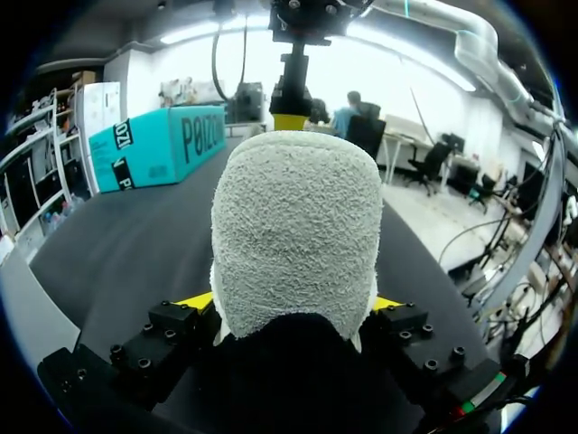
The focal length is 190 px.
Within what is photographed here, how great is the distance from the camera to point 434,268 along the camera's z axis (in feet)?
0.550

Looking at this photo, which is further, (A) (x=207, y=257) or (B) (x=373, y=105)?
(B) (x=373, y=105)

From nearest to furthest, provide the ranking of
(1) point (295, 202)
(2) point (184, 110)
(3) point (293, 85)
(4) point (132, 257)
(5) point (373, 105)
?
(1) point (295, 202)
(3) point (293, 85)
(4) point (132, 257)
(2) point (184, 110)
(5) point (373, 105)

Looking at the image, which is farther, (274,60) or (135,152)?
(274,60)

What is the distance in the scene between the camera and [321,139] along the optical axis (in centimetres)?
6.3

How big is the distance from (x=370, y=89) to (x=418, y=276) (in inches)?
139.08

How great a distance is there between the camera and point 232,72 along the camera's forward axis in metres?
2.151

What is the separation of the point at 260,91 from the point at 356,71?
5.614ft

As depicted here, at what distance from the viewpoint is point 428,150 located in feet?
8.647

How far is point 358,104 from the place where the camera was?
169.3 cm

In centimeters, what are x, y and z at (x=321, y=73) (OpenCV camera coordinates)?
(51.2, -242.7, 238.7)

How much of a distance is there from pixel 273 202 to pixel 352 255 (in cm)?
3.5

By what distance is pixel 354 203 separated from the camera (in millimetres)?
65

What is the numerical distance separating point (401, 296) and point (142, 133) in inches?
18.69

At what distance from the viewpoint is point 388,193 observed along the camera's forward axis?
7.791 feet

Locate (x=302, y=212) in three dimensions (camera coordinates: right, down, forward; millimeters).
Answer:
(4, -3, 64)

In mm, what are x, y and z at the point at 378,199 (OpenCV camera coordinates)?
(34, -9, 68)

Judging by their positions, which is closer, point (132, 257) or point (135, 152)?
point (132, 257)

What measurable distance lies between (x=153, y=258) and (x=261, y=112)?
268.2 cm

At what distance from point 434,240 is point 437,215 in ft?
2.277

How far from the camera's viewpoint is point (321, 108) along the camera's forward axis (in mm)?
2529

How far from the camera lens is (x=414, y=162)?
249.9 centimetres

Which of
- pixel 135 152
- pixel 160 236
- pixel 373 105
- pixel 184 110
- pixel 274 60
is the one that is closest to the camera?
pixel 160 236
